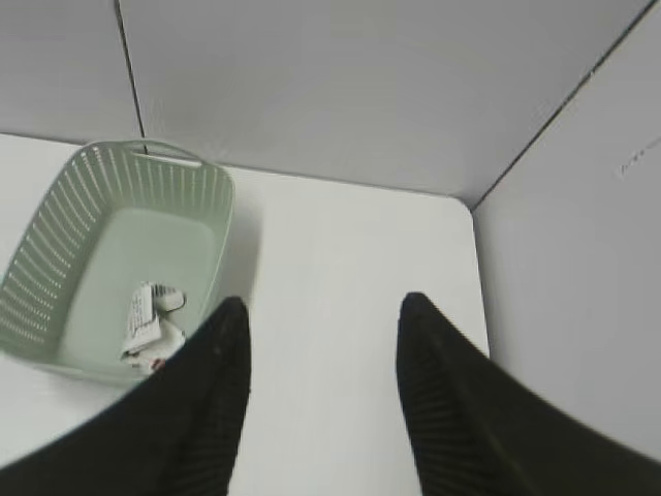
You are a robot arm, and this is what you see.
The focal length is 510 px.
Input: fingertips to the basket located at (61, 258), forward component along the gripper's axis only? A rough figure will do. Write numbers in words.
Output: Twelve inches.
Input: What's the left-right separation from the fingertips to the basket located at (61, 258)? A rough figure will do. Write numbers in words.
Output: Left: nine inches.
